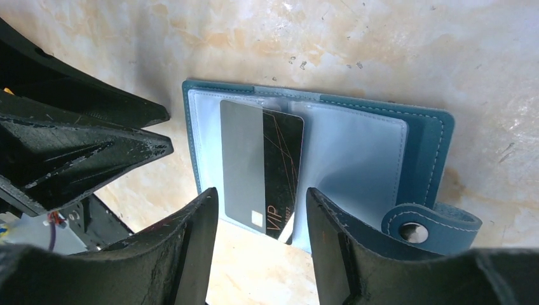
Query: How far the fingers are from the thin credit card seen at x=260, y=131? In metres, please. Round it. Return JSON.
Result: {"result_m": 0.03}
